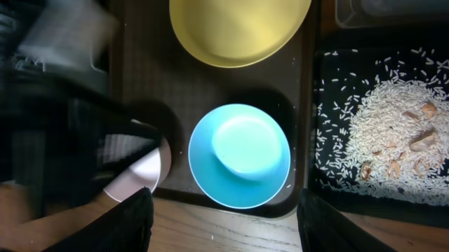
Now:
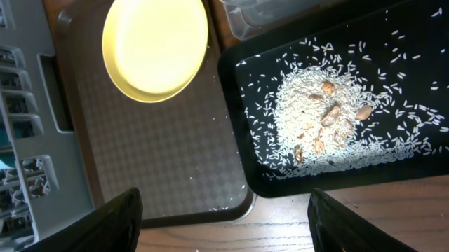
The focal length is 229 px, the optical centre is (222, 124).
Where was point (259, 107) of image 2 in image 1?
[336, 107]
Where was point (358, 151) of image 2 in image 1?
[437, 187]
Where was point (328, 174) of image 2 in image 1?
[392, 201]
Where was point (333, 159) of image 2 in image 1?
[405, 187]
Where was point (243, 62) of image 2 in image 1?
[335, 53]
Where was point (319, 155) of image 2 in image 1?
[390, 178]
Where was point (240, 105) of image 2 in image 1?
[316, 99]
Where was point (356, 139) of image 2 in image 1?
[440, 174]
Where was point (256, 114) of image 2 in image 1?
[330, 114]
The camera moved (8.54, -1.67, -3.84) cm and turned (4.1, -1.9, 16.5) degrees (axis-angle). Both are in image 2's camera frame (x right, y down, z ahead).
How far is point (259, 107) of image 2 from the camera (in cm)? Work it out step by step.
In image 1: (336, 107)
Lens distortion: small
With the camera's turn undone = (336, 107) rotated by (-4.1, 1.9, -16.5) degrees = (337, 90)
Shift in x = 337 - 259 = 78 px
Pixels from centre = 337 - 222 = 115 px
Depth = (focal length × move right - pixels from centre × move ahead) / shift = (229 × 8.54 - 115 × (-3.84)) / 78 = (1955.66 - (-441.6)) / 78 = 2397.26 / 78 = 30.7 cm
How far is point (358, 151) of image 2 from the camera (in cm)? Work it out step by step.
In image 1: (437, 187)
Lens distortion: small
With the camera's turn undone = (437, 187) rotated by (-4.1, 1.9, -16.5) degrees = (467, 139)
Shift in x = 467 - 358 = 109 px
Pixels from centre = 467 - 222 = 245 px
Depth = (focal length × move right - pixels from centre × move ahead) / shift = (229 × 8.54 - 245 × (-3.84)) / 109 = (1955.66 - (-940.8)) / 109 = 2896.46 / 109 = 26.6 cm
